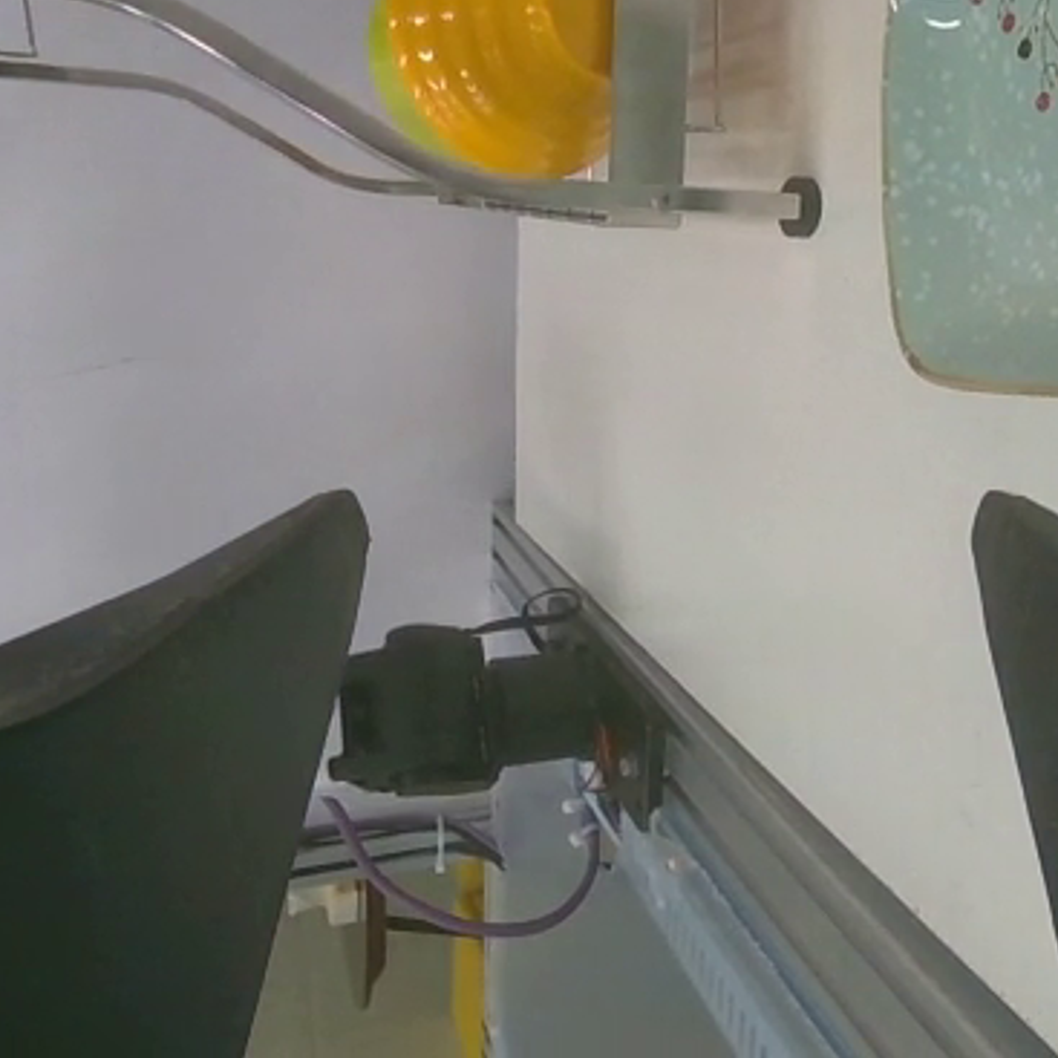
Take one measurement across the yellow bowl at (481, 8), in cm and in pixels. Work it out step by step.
Physical span ≈ 8.2 cm
Opposite edges: (381, 5), (609, 13)
Span in pixels = √((609 - 381)² + (13 - 5)²) = 228 px
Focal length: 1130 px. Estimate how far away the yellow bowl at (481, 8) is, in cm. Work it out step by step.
Distance from the camera = focal length × physical span / span in pixels = 1130 × 8.2 / 228 = 40.6 cm
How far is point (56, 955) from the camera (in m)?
0.076
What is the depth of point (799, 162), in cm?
44.3
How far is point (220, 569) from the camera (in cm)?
10.8
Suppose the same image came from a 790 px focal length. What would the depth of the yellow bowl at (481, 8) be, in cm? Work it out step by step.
Distance from the camera = focal length × physical span / span in pixels = 790 × 8.2 / 228 = 28.4 cm
